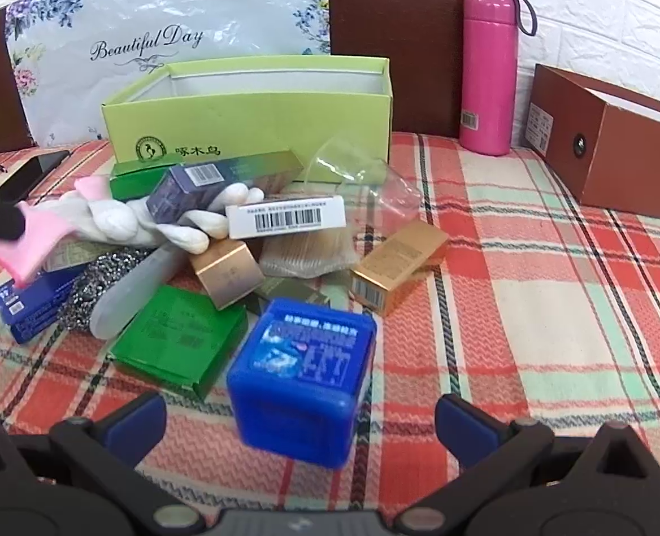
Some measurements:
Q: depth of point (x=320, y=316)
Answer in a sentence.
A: In this image, the depth of point (x=320, y=316) is roughly 19.0 centimeters.
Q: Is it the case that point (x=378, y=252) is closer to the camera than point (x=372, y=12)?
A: Yes
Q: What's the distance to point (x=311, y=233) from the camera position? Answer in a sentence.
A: The range from the camera to point (x=311, y=233) is 26.2 centimeters.
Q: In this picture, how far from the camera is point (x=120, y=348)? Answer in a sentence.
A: The camera sees point (x=120, y=348) at a depth of 21.2 centimeters.
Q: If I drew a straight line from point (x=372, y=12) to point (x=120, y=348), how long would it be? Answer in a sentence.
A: As the crow flies, point (x=372, y=12) to point (x=120, y=348) is 44.0 centimeters.
